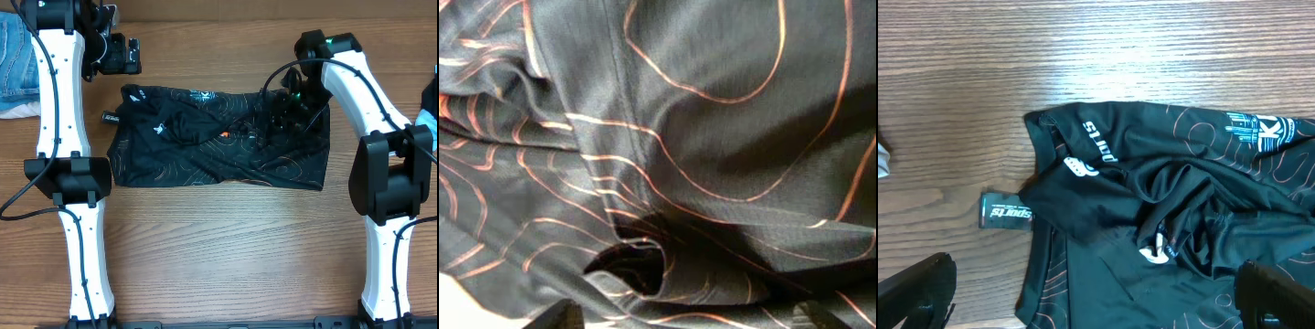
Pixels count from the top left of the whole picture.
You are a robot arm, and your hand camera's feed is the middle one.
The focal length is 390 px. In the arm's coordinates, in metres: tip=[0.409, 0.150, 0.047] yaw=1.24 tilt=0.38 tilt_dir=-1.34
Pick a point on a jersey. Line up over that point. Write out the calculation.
Jersey: at (788, 119)
Spot straight below the gripper: (723, 226)
Gap right in the picture ≈ 0.014 m
Gap up in the picture ≈ 0.036 m
Picture right, in the arm's axes = (cos(yaw), sin(yaw)) = (cos(1.24), sin(1.24)) = (0.325, 0.946)
Picture up, in the arm's axes = (-sin(yaw), cos(yaw)) = (-0.946, 0.325)
Move = gap right × picture right + gap up × picture up = 0.014 × (0.325, 0.946) + 0.036 × (-0.946, 0.325) = (-0.030, 0.025) m
New position = tip + move = (0.409, 0.150) + (-0.030, 0.025) = (0.379, 0.175) m
Distance to move = √((-0.030)² + 0.025²) = 0.039 m
Already lined up (within 0.02 m)? 0.039 ≥ 0.02, so no
